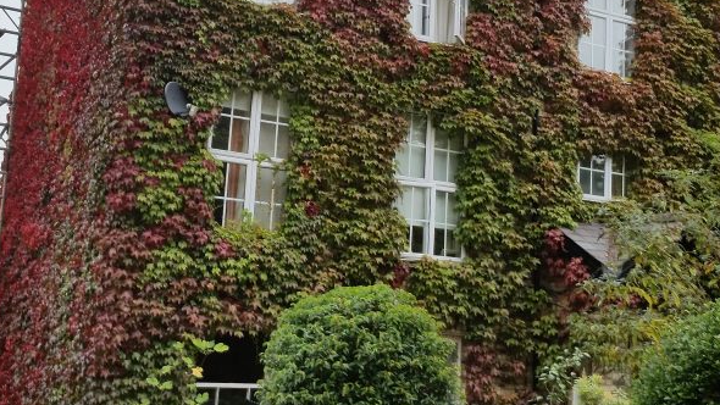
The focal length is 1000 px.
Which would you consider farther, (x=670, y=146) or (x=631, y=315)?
(x=670, y=146)

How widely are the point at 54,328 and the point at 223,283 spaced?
2.62 meters

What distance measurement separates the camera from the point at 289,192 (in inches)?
508

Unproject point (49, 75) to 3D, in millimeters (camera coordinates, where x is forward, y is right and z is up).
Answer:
(15169, -4780, 1961)

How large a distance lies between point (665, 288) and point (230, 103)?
248 inches

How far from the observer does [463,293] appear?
45.3 ft

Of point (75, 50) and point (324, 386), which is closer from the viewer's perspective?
point (324, 386)

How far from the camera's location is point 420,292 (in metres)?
13.6

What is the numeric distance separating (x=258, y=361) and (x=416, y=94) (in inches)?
169

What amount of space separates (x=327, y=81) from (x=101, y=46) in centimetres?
301

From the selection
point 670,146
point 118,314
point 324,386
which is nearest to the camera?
point 324,386

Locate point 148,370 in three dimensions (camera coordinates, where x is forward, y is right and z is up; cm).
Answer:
(1155, -245, -194)

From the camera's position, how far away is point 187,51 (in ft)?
40.6

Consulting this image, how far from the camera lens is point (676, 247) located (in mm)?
13970

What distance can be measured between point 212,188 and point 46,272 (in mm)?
3270

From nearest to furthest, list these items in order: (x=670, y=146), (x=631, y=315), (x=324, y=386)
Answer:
(x=324, y=386)
(x=631, y=315)
(x=670, y=146)

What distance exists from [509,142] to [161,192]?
5.29 meters

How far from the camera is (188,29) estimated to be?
12.4 meters

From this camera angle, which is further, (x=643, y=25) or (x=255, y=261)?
(x=643, y=25)

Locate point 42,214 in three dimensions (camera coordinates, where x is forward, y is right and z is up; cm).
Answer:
(1463, -469, -17)

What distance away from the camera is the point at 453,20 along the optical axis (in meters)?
14.7

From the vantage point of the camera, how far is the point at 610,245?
14.6 m

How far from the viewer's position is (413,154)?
1415cm
